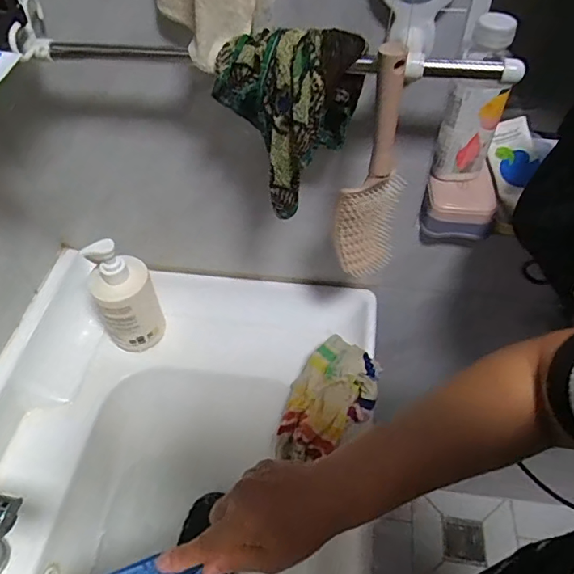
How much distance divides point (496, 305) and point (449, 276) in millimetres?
106

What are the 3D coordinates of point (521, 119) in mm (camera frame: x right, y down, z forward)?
(310, -221, 662)

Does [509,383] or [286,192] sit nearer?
[509,383]

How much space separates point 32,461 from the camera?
610 millimetres

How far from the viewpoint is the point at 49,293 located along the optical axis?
0.727 metres

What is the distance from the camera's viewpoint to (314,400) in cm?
64.3

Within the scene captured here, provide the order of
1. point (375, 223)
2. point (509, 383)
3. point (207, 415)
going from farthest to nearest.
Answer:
point (207, 415) → point (375, 223) → point (509, 383)

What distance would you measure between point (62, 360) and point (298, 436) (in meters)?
0.345

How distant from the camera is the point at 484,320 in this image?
2.627ft

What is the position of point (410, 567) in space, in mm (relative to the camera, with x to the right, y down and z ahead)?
(304, 694, 1240)

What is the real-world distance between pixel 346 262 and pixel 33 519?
1.537ft

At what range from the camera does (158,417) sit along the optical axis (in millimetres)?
701

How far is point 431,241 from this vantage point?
0.656 m

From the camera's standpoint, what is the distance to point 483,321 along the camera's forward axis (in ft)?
2.636

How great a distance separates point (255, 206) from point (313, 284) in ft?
0.526

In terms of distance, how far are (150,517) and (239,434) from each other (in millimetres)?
161

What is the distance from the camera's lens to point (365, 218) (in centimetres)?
54.0

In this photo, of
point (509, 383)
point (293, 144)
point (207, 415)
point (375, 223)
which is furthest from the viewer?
point (207, 415)

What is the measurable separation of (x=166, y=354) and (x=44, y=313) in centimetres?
17.8

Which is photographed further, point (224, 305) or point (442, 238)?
point (224, 305)

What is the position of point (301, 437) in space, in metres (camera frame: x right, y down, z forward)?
(0.018, 0.190, 0.634)

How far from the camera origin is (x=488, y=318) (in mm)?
795

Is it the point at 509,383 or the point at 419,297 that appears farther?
the point at 419,297
